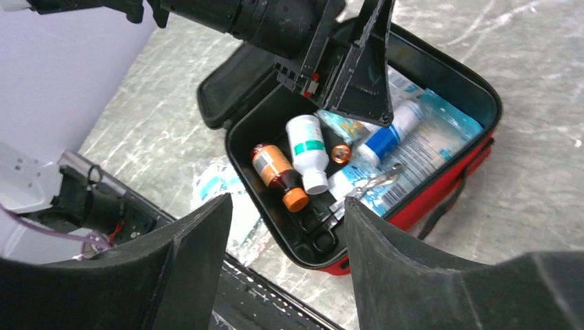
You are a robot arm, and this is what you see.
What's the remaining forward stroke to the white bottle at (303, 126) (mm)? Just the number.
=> 205
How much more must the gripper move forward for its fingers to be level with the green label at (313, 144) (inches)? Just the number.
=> 7.0
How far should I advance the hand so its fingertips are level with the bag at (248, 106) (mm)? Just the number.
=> 226
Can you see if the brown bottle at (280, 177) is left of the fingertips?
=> Yes
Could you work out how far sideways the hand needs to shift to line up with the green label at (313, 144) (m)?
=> right: 0.024
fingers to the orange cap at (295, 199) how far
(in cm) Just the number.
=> 21.6
